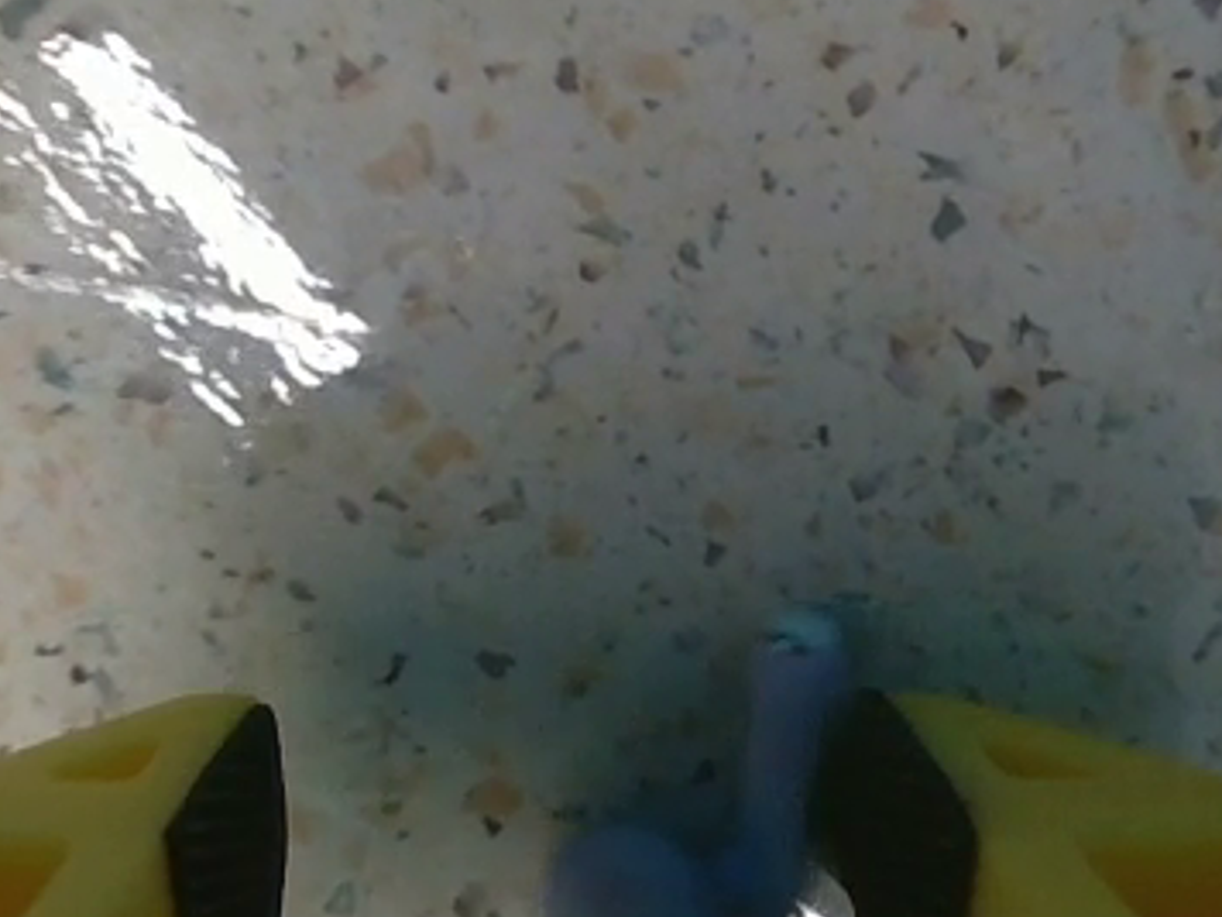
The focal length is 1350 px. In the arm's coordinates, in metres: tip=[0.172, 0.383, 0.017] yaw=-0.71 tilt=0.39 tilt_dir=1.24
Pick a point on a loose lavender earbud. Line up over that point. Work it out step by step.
Loose lavender earbud: at (695, 901)
Going straight down, the gripper lands at: (575, 723)
Offset right in the image ≈ 0.009 m
Offset up in the image ≈ -0.012 m
Image right, in the arm's axes = (cos(yaw), sin(yaw)) = (cos(-0.71), sin(-0.71)) = (0.758, -0.652)
Image up, in the arm's axes = (-sin(yaw), cos(yaw)) = (0.652, 0.758)
Move = offset right * image right + offset up * image up = 0.009 * (0.758, -0.652) + (-0.012) * (0.652, 0.758) = (-0.001, -0.015) m
Target = tip + move = (0.172, 0.383) + (-0.001, -0.015) = (0.171, 0.368) m
Length of the move = sqrt((-0.001)^2 + (-0.015)^2) = 0.015 m
Lined up before the move (within 0.02 m)? 0.015 < 0.02, so yes
